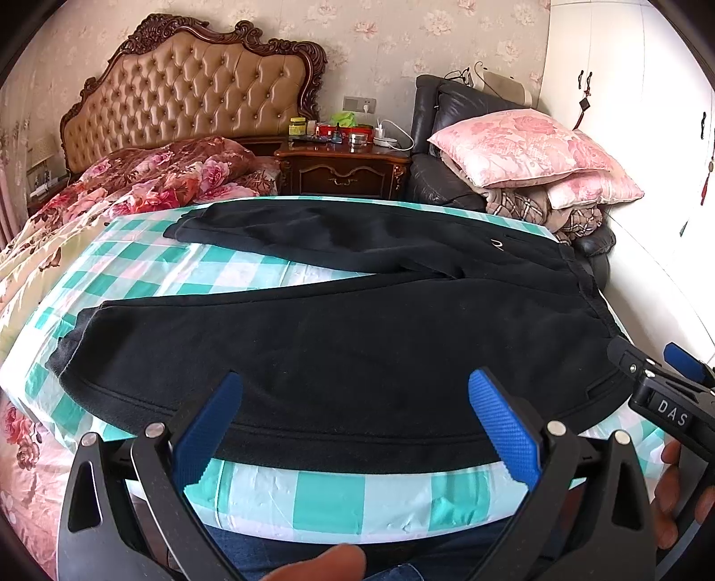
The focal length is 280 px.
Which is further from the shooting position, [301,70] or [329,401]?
[301,70]

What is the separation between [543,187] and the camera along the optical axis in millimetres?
776

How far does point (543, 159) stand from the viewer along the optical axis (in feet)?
2.14

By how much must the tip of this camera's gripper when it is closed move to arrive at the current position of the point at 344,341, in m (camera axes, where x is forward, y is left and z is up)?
(0.166, 0.012, -0.016)

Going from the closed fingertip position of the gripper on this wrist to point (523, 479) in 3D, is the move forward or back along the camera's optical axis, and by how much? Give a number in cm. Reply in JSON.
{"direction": "back", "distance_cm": 7.2}

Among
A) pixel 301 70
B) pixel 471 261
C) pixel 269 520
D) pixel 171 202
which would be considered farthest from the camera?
pixel 301 70

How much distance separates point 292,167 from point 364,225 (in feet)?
2.54

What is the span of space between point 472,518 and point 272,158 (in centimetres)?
155.1

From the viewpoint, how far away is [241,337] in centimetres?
29.1

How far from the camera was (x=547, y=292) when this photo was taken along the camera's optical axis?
359 mm

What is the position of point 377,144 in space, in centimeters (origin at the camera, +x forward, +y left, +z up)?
(120.0, -10.5, 73.0)

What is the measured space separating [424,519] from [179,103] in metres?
1.90

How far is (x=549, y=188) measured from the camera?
0.76 metres

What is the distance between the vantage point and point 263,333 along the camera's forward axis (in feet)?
0.98

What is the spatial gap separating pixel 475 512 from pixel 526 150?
93.4 centimetres

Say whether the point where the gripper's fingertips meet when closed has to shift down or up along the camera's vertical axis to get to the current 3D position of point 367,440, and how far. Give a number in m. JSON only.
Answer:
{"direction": "down", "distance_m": 0.092}

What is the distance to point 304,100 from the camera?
3.818ft

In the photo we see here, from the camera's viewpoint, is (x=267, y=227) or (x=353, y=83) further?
(x=353, y=83)

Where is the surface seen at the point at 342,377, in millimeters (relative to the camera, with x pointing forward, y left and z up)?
(262, 13, -81)

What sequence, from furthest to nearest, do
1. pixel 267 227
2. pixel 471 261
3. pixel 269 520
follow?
pixel 267 227, pixel 471 261, pixel 269 520

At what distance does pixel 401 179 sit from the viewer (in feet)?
3.74

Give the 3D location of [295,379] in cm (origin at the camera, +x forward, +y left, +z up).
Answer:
(25.7, 5.9, -8.3)

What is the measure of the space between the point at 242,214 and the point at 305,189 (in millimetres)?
681

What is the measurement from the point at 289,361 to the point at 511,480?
0.836ft

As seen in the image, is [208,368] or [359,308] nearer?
[208,368]

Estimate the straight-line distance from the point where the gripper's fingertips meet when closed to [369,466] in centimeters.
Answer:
13.0

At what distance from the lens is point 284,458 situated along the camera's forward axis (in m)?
0.20
